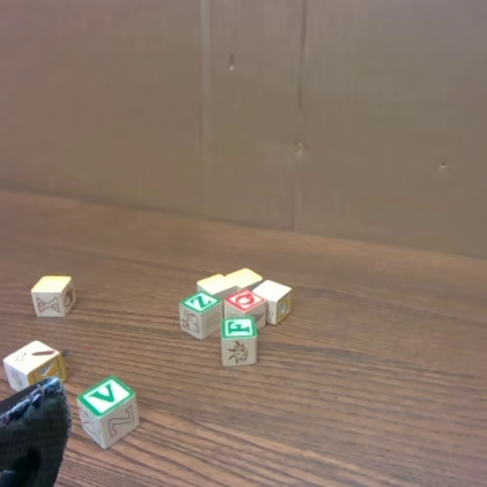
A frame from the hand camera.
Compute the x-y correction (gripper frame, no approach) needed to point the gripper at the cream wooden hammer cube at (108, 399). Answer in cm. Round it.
Left: 12 cm, down: 16 cm

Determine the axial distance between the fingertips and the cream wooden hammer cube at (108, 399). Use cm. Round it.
Approx. 16 cm

